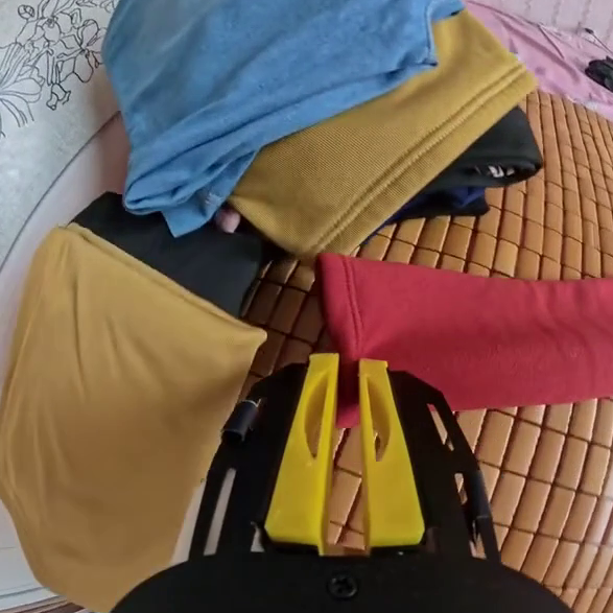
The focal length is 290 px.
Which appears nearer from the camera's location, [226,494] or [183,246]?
[226,494]

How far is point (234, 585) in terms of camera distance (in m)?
0.04

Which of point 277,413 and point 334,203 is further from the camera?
point 334,203

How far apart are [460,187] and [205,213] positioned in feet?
0.71

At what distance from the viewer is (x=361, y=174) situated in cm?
18.2

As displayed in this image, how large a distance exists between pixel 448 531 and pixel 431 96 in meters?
0.22

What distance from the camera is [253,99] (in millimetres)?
158

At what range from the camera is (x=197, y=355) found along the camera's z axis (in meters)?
0.17

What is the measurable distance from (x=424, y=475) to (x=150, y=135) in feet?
0.94

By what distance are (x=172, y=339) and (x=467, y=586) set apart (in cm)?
17.8

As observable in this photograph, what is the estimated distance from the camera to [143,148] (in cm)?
18.3

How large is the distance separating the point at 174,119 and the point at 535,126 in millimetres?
513

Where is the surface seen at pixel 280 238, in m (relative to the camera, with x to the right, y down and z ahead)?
(-0.021, -0.052, 0.226)

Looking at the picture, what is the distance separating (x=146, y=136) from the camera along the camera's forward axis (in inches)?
8.33

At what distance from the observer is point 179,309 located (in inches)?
6.77

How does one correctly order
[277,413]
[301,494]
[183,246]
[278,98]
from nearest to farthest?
[301,494] → [277,413] → [278,98] → [183,246]

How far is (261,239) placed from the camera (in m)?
0.24

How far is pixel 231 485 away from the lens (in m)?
0.07

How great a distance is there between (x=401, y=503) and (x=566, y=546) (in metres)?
0.25

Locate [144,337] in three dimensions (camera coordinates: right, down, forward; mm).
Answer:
(-101, 16, 170)

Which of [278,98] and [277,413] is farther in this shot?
[278,98]

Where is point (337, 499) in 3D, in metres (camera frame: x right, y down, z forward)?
(0.020, 0.143, 0.188)

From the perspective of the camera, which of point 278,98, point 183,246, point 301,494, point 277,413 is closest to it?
point 301,494
